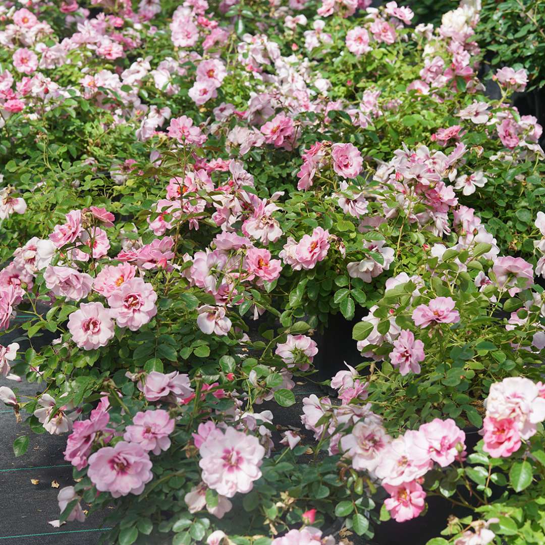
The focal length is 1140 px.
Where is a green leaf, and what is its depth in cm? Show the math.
Position in the image: (520, 476)
Opposite edges: (517, 491), (525, 460)
Apparent span = √((525 - 517)² + (491 - 460)²) = 32 px
Physical span ≈ 3.2 cm
Depth = focal length · physical span / apparent span = 1140 · 3.2 / 32 = 114.0 cm
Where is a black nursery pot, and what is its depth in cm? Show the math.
Position in the image: (338, 345)
Opposite edges: (321, 381), (359, 307)
Apparent span = √((359 - 321)² + (381 - 307)²) = 83 px
Physical span ≈ 13.1 cm
Depth = focal length · physical span / apparent span = 1140 · 13.1 / 83 = 179.9 cm
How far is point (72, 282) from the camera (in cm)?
142.9
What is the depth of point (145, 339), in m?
1.402
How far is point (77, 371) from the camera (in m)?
1.456
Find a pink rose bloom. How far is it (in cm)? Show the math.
Position in the image: (230, 461)
Opposite edges: (229, 427), (231, 497)
Apparent span = √((231 - 229)² + (497 - 427)²) = 70 px
Physical span ≈ 7.1 cm
Depth = focal length · physical span / apparent span = 1140 · 7.1 / 70 = 115.6 cm
